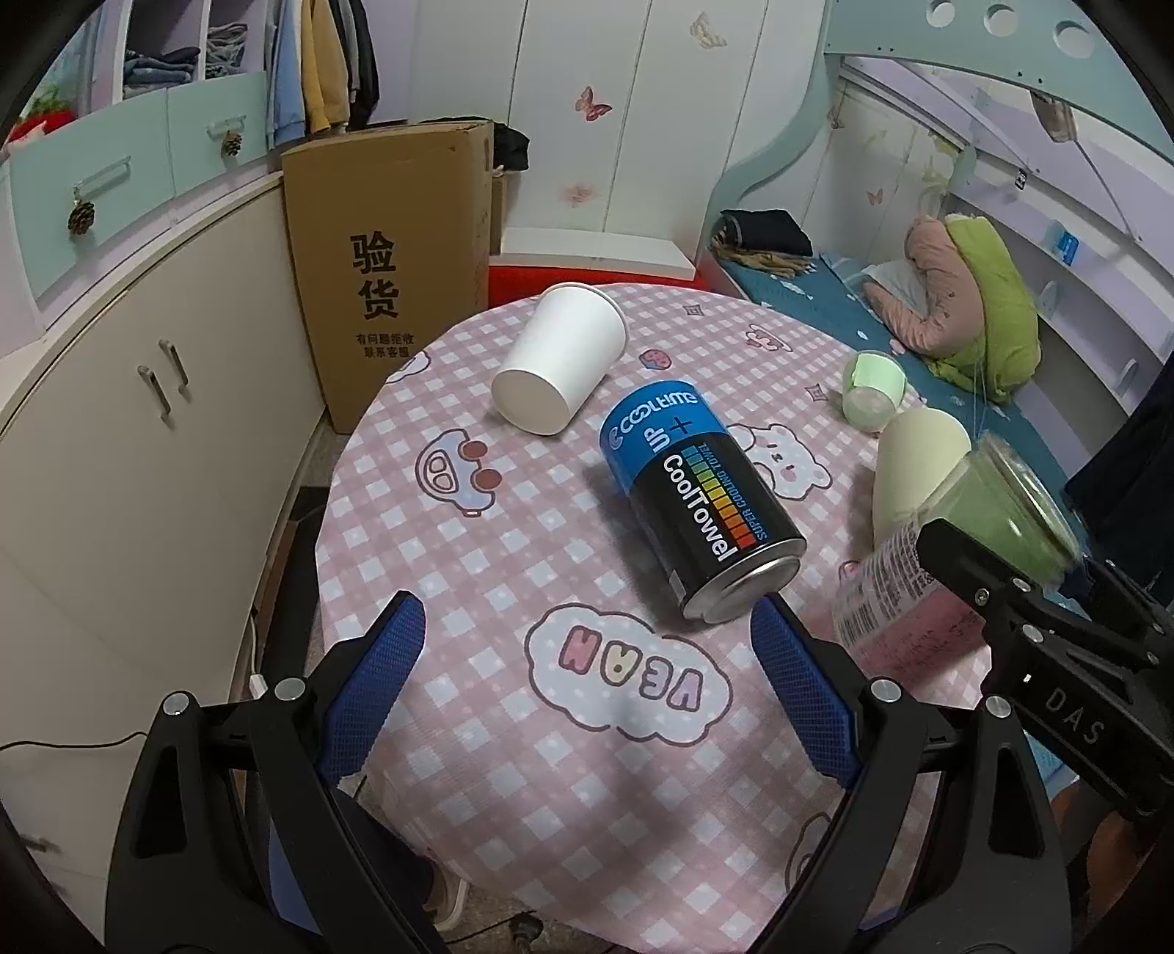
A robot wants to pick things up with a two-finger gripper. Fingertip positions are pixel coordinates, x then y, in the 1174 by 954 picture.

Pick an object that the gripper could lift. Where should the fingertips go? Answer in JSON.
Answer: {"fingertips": [[508, 346], [620, 372]]}

